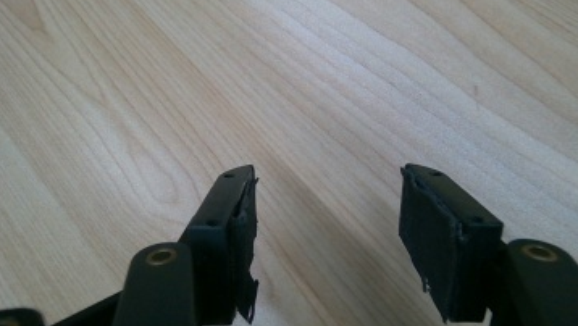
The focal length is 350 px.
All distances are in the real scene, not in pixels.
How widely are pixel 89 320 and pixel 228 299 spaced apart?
25mm

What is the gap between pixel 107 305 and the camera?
2.52 inches

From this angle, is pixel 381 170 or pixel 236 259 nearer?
pixel 236 259

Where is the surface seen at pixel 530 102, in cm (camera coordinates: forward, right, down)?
(12.1, 8.5, -2.1)

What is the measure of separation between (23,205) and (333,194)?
0.121 meters

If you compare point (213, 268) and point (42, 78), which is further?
point (42, 78)

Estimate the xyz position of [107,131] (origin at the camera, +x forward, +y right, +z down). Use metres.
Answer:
(0.142, -0.073, -0.013)

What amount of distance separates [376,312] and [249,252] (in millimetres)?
54

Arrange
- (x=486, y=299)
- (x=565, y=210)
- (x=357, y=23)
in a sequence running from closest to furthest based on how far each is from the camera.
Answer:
(x=486, y=299) < (x=565, y=210) < (x=357, y=23)

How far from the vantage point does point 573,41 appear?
0.124 metres

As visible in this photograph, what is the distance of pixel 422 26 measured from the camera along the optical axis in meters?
0.134

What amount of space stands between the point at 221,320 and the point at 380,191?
70 millimetres

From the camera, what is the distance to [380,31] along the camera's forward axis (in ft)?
0.447

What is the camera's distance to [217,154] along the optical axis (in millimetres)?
133

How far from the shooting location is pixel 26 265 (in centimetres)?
13.3

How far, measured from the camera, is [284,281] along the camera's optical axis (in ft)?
0.387

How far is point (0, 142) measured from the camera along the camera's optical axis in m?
0.149

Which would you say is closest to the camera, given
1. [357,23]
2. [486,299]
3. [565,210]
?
[486,299]

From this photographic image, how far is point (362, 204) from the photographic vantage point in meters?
0.121

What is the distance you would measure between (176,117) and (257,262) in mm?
65

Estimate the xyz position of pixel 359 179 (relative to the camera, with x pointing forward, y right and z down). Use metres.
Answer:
(0.123, 0.025, 0.006)

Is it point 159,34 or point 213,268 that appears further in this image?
point 159,34

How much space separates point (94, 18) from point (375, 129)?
0.132 metres
